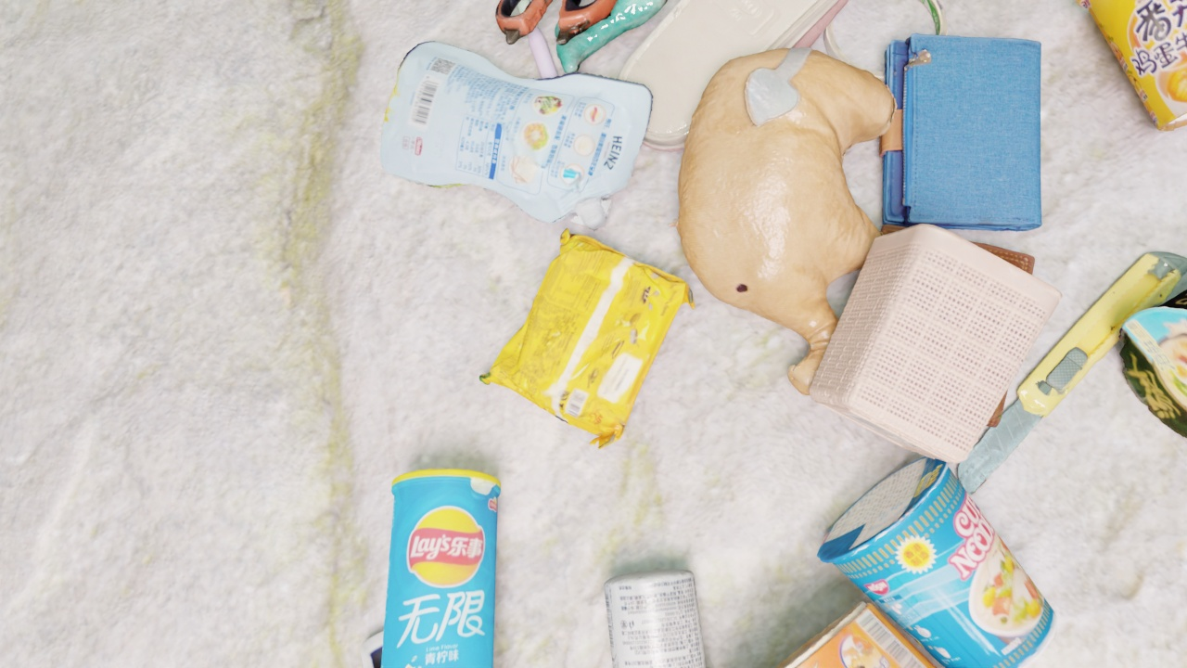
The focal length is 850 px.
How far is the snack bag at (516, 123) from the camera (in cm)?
61.9
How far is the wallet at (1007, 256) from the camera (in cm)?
56.7
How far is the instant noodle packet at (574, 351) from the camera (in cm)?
58.4
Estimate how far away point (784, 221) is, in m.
0.526
